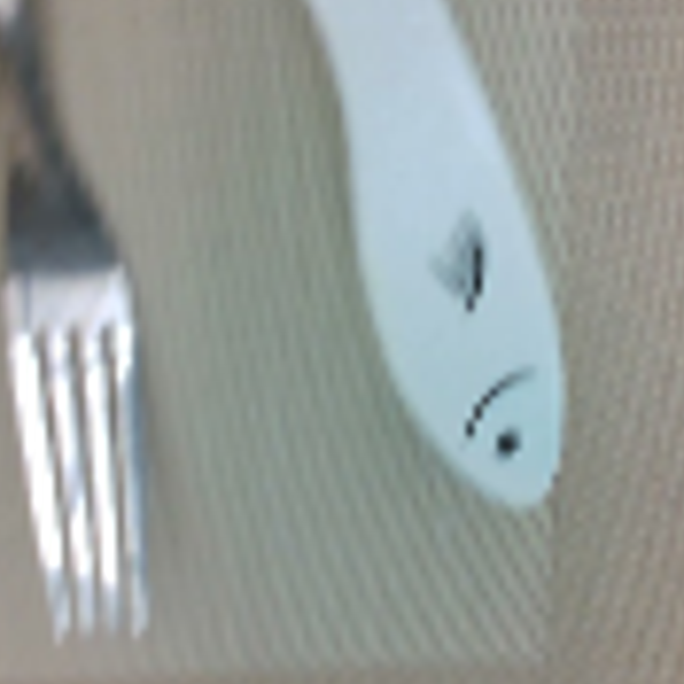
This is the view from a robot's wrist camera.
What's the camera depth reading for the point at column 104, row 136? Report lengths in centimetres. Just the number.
18.1
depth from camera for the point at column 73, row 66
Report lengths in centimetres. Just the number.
17.7
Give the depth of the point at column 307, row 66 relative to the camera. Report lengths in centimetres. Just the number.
17.6
